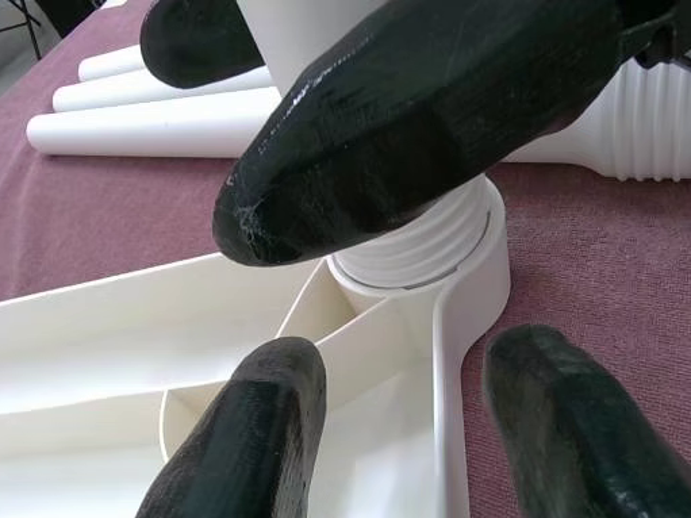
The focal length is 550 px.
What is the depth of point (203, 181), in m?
0.26
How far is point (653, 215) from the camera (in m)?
0.16
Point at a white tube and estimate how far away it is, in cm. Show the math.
Pixel: (215, 125)
Edges: (151, 103), (158, 155)
Apparent size = √((158 - 151)² + (155 - 103)²) = 52 px
True size ≈ 2.6 cm
Distance from the camera = focal length · true size / apparent size = 550 · 2.6 / 52 = 27.5 cm
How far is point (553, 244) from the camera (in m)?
0.17
